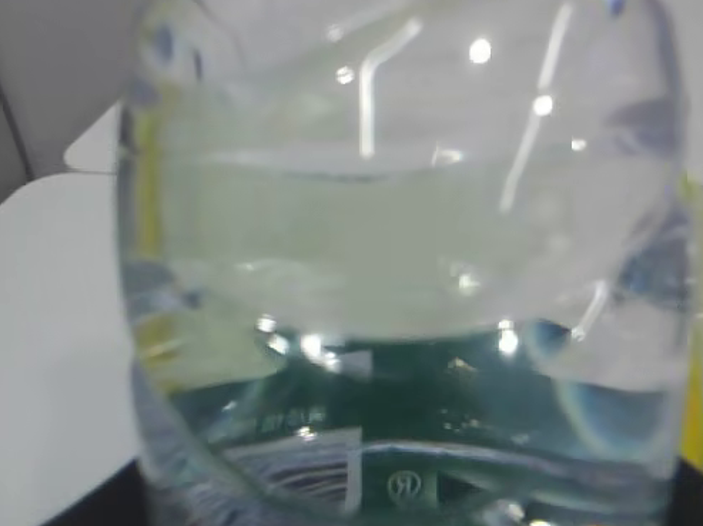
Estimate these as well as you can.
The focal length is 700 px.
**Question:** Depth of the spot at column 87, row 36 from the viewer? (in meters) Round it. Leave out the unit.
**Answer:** 1.02

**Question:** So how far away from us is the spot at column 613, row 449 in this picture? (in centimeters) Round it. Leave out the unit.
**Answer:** 9

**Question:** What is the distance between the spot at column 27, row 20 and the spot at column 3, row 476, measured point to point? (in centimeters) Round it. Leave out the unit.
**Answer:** 90

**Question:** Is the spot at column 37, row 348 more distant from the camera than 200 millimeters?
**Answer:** Yes.

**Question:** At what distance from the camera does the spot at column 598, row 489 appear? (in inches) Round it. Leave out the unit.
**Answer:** 4

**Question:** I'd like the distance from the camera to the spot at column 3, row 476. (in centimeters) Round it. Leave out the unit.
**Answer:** 30

